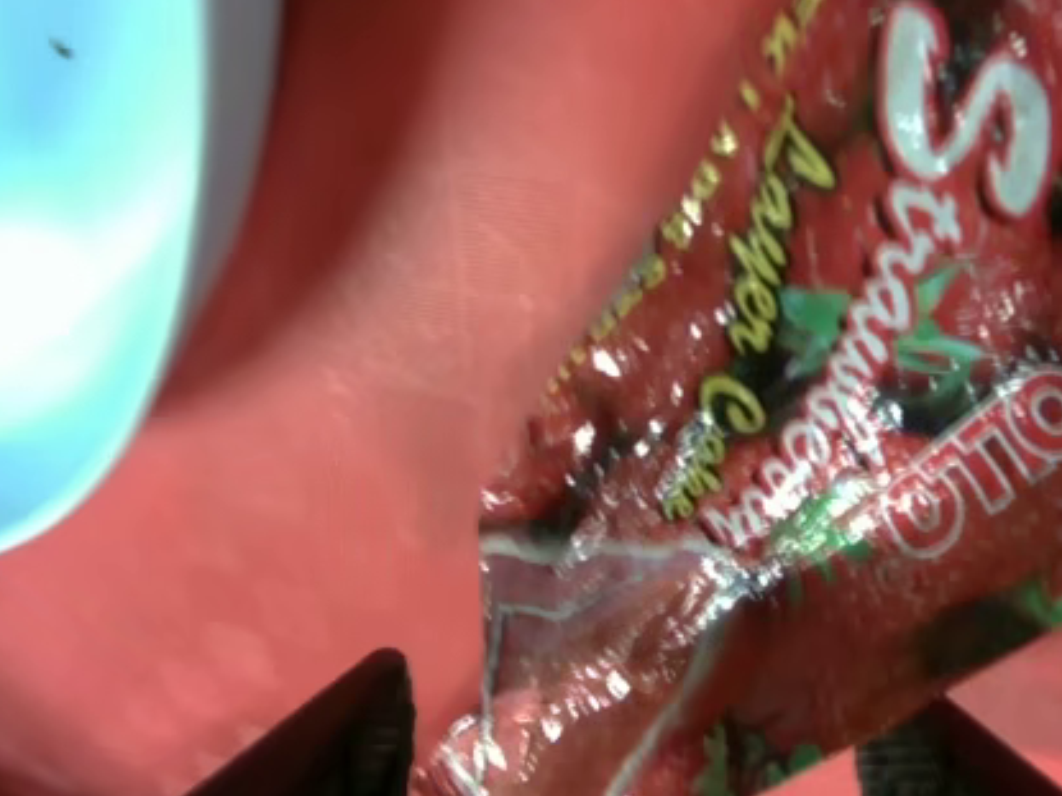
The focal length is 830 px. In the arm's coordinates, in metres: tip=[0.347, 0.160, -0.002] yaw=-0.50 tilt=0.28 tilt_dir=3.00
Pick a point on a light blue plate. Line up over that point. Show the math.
Light blue plate: pixel (47, 55)
Spot straight below the gripper: (652, 630)
Error right in the picture ≈ -0.061 m
Error up in the picture ≈ 0.065 m
Picture right, in the arm's axes = (cos(yaw), sin(yaw)) = (cos(-0.50), sin(-0.50)) = (0.878, -0.479)
Picture up, in the arm's axes = (-sin(yaw), cos(yaw)) = (0.479, 0.878)
Move = error right × picture right + error up × picture up = -0.061 × (0.878, -0.479) + 0.065 × (0.479, 0.878) = (-0.022, 0.086) m
New position = tip + move = (0.347, 0.160) + (-0.022, 0.086) = (0.325, 0.246) m
Length of the move = √((-0.022)² + 0.086²) = 0.089 m
Lined up to begin with (within 0.02 m)? 0.089 ≥ 0.02, so no
